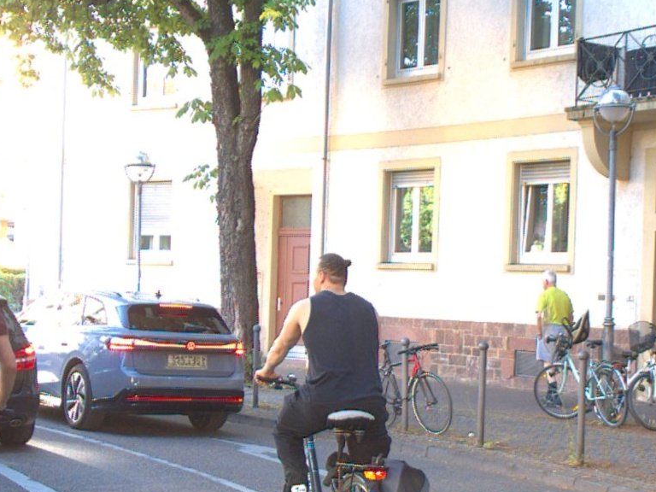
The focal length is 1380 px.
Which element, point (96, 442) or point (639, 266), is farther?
point (639, 266)

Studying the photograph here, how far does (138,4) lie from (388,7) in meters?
4.30

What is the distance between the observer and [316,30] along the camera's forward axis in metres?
25.4

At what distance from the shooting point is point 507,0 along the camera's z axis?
72.4 feet

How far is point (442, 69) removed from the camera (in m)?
23.1

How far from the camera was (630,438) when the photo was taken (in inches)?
574

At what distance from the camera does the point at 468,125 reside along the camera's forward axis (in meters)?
22.6

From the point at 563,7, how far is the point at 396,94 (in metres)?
3.67

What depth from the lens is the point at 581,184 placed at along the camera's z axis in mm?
20580

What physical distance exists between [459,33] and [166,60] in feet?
16.0

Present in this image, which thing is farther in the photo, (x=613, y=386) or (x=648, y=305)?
(x=648, y=305)

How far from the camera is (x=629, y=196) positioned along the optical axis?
64.9ft

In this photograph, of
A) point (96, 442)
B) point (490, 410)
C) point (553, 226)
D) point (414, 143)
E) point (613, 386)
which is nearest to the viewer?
point (96, 442)

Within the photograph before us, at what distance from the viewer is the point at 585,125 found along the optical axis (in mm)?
19482

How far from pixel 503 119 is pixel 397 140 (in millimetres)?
2422

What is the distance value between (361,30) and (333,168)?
2.39 meters

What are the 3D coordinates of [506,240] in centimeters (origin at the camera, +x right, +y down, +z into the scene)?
(284, -8, 2178)

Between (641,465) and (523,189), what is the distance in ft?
31.4

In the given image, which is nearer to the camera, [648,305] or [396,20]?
[648,305]

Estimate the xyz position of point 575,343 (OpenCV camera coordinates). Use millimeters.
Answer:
(3001, 1135, 16635)

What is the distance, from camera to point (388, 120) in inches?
946

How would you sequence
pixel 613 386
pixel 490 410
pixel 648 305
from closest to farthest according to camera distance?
pixel 613 386, pixel 490 410, pixel 648 305

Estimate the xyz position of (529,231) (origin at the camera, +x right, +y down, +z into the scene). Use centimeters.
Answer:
(319, -23, 2174)
